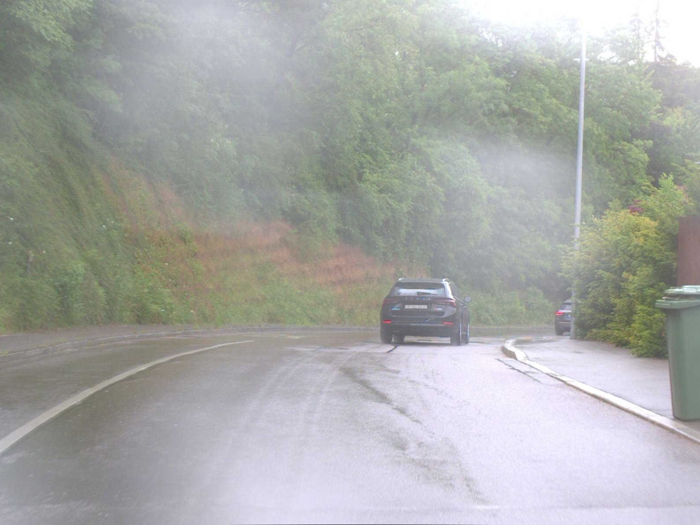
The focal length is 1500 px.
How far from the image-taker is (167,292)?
37292 mm

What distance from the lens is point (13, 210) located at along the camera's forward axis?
2647 centimetres

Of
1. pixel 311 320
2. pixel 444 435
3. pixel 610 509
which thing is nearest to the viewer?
pixel 610 509

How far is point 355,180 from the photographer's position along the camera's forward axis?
196 feet

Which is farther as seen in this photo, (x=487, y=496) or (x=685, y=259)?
(x=685, y=259)

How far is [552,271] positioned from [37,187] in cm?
5424

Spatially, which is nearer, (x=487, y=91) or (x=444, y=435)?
(x=444, y=435)

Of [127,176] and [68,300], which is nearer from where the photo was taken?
[68,300]

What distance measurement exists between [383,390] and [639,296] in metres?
10.8

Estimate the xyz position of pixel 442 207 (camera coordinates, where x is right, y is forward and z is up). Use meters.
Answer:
(4.10, 66.67, 2.42)

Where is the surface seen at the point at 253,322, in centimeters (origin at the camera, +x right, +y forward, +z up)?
(-255, 3947, -157)

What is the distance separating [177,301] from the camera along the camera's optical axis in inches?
1490

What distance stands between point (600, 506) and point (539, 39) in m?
72.8

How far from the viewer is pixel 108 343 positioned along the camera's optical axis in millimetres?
24962

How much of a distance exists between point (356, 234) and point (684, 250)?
1488 inches

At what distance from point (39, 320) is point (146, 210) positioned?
12.6m

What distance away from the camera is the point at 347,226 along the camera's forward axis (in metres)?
59.0

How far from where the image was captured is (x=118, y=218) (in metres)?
33.9

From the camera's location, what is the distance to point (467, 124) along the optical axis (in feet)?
239

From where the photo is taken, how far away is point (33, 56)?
32261 millimetres

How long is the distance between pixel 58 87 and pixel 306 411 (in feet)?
82.5

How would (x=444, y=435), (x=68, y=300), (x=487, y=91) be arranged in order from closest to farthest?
(x=444, y=435) < (x=68, y=300) < (x=487, y=91)

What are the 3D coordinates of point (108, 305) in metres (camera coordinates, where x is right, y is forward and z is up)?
(-5.17, 32.14, -0.92)
